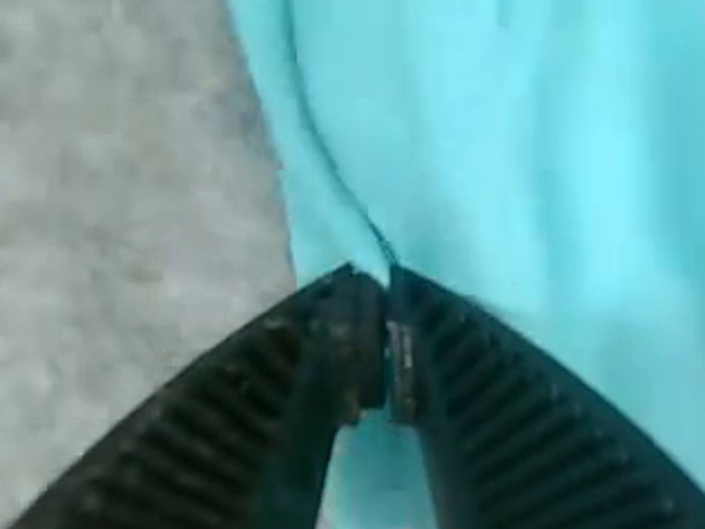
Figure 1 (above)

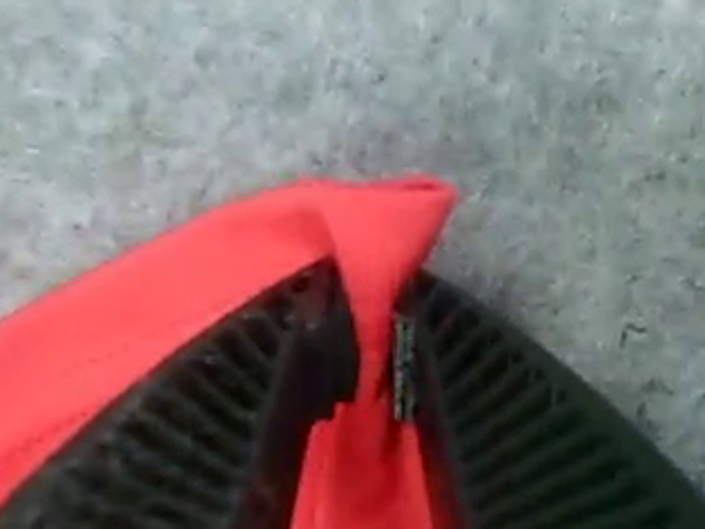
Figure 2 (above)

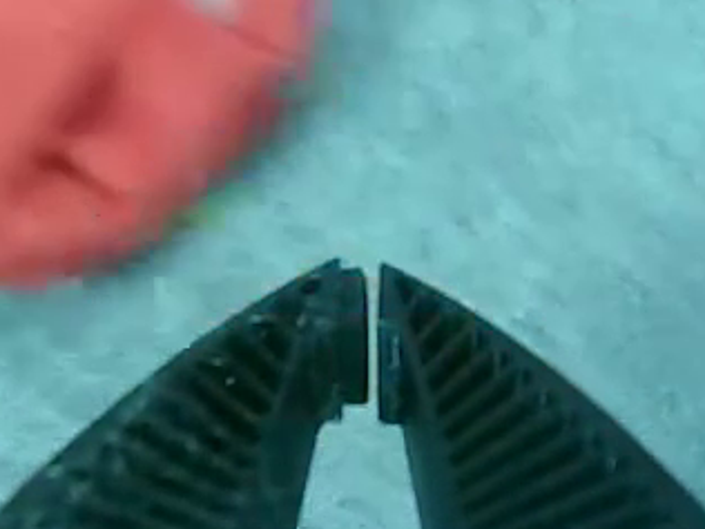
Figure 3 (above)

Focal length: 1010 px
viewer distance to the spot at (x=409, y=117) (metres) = 0.266
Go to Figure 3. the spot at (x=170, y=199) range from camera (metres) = 0.251
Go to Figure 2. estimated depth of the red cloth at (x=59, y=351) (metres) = 0.144
